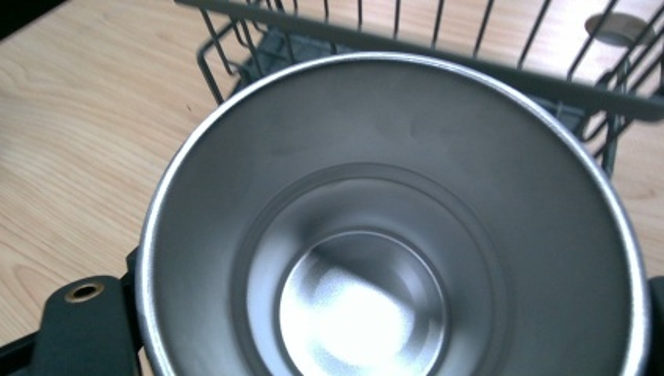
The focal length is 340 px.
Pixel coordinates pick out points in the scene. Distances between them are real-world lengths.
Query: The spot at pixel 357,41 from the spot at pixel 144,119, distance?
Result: About 0.210 m, straight-line.
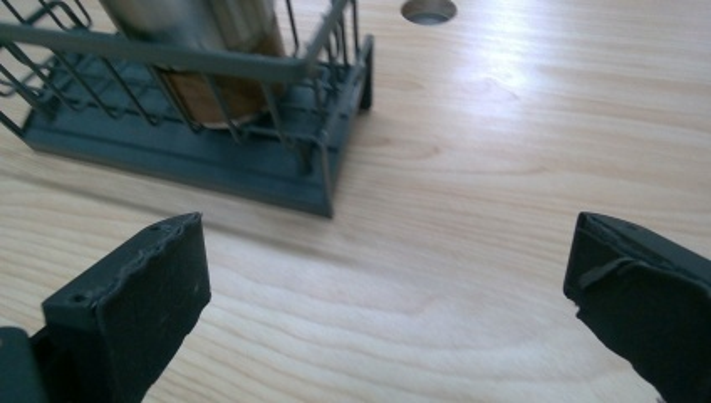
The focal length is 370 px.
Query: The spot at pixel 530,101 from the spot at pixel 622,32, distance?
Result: About 0.116 m, straight-line.
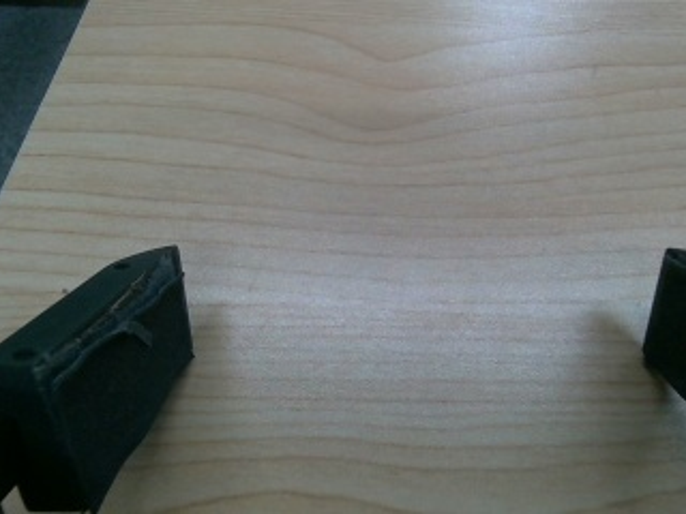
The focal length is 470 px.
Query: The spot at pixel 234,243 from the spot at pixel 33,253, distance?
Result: About 0.048 m, straight-line.
